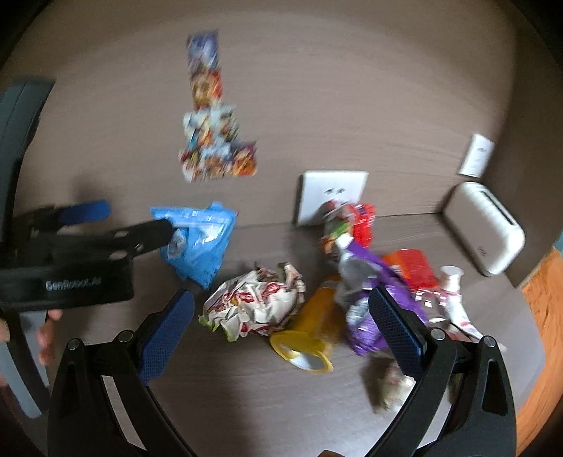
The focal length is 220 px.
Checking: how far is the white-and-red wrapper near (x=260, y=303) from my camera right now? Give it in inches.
6.4 inches
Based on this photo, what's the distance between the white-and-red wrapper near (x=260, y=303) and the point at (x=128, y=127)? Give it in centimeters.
22.0 centimeters
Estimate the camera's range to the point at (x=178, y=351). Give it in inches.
6.7 inches
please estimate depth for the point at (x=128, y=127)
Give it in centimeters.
16.7 centimeters
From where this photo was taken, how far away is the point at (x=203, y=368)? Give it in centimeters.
16.3 centimeters
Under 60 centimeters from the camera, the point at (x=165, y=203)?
Yes
